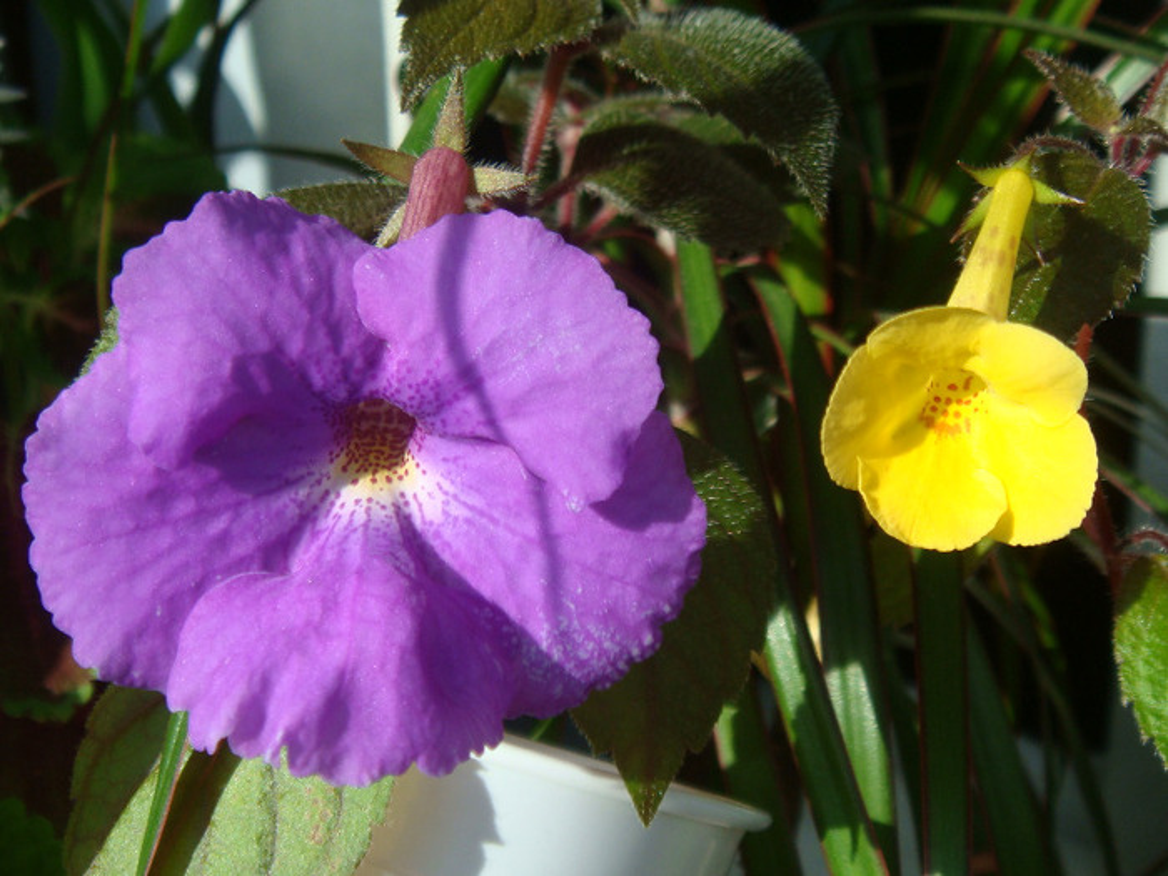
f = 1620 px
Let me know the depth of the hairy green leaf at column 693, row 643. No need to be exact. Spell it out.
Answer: Thirteen centimetres.
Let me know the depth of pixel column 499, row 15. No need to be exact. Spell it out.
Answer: Fourteen centimetres.
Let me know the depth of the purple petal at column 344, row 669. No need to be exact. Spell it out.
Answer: Eleven centimetres.
